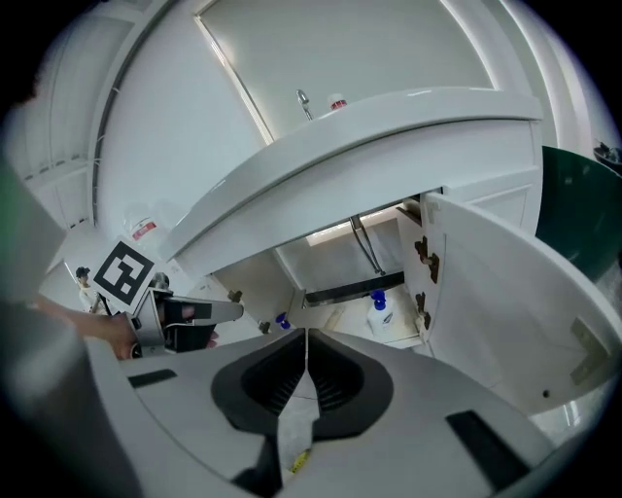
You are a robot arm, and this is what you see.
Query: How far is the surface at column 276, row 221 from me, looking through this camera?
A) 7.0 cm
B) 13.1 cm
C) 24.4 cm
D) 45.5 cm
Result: C
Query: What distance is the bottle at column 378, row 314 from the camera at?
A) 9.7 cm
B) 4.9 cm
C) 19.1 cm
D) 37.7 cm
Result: D
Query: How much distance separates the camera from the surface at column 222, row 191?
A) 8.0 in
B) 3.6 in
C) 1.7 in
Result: A
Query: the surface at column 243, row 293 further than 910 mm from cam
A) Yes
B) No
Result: B
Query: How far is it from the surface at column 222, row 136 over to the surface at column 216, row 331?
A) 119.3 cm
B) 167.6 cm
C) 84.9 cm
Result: C
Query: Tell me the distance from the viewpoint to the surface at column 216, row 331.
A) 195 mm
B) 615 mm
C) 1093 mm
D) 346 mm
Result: D
